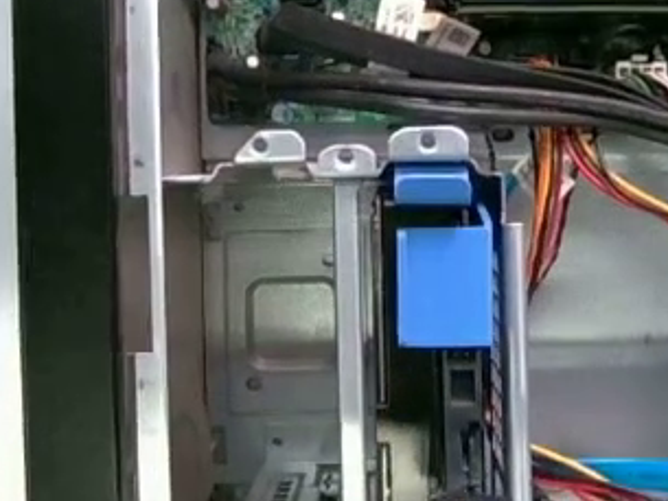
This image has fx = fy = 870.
direct distance the surface at (44, 265)–the surface at (399, 478): 8.8 cm
estimated 3D distance, the surface at (77, 381) to the surface at (235, 313): 17.0 cm
viewer distance to the surface at (235, 313): 34.6 cm
viewer distance to the surface at (390, 456): 19.6 cm
the surface at (399, 478) or the surface at (588, 333) in front: the surface at (399, 478)
straight-line distance the surface at (44, 239) to the surface at (390, 456): 8.6 cm
the surface at (44, 239) camera distance: 17.5 cm
